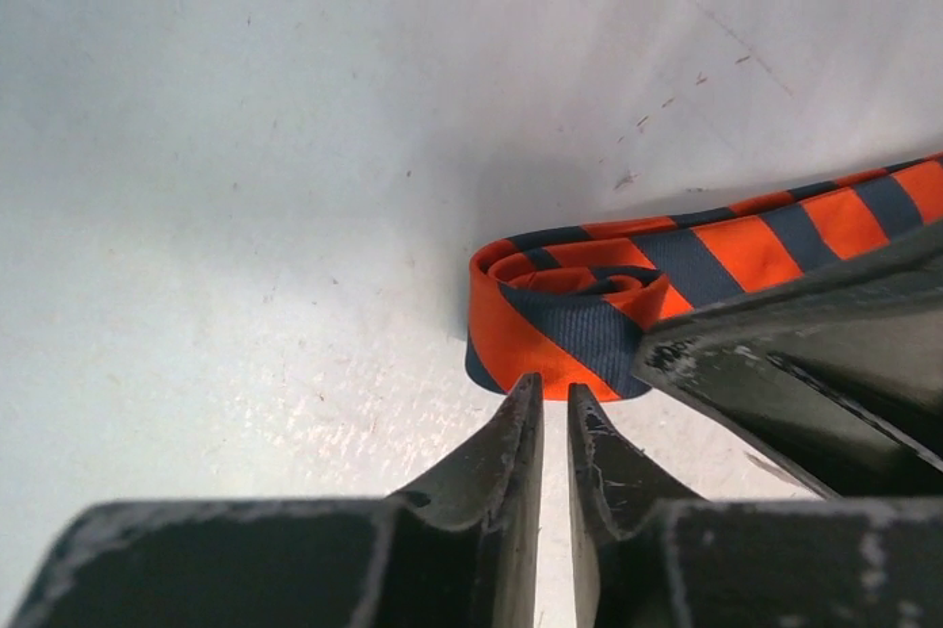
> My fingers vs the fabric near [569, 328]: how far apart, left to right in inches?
0.2 inches right.
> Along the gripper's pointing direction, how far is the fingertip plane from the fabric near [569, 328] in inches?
0.6 inches.
